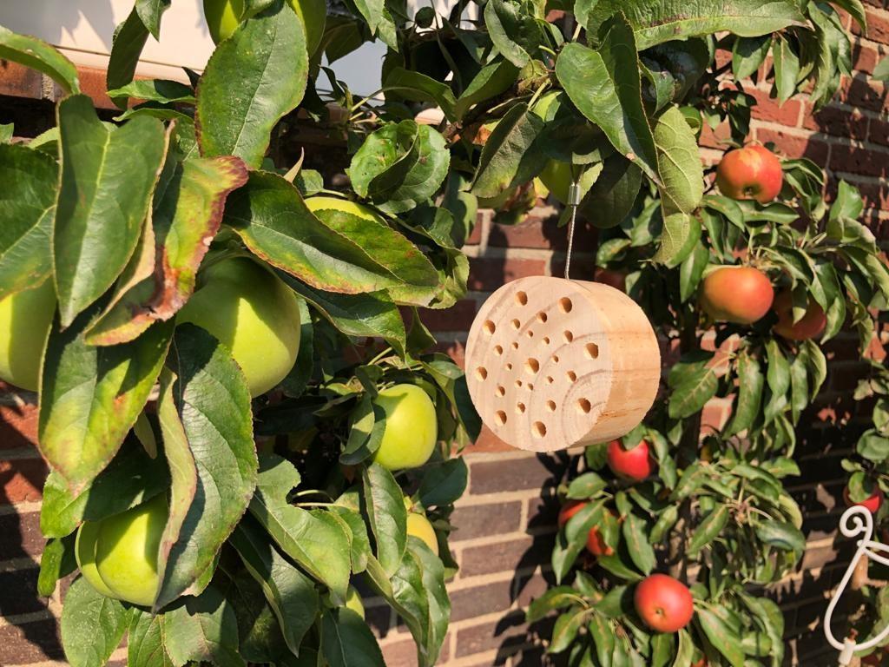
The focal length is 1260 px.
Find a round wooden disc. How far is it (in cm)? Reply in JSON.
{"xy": [562, 363], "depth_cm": 75.4}
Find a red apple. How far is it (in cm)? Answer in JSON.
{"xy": [750, 175], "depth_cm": 122.8}
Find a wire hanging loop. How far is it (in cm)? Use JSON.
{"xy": [571, 223], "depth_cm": 80.1}
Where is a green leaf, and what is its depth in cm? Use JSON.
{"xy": [201, 457], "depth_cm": 60.9}
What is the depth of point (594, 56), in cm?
69.1
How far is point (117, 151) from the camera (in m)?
0.566
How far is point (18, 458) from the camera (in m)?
1.045
